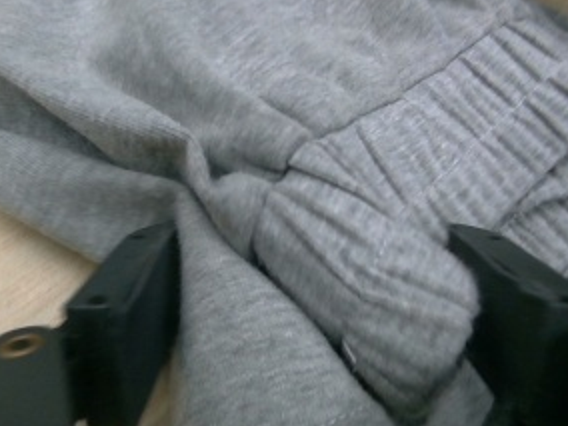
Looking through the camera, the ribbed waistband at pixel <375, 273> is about 8.3 centimeters away.
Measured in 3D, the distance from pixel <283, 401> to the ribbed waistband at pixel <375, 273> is 2.9 centimeters.
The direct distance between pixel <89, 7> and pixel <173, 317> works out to 8.8 centimeters.
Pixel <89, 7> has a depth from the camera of 11.7 centimeters.
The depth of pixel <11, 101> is 9.7 centimeters.
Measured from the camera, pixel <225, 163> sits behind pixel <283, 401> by 2.5 centimeters.
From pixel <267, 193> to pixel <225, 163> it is 1.3 centimeters.
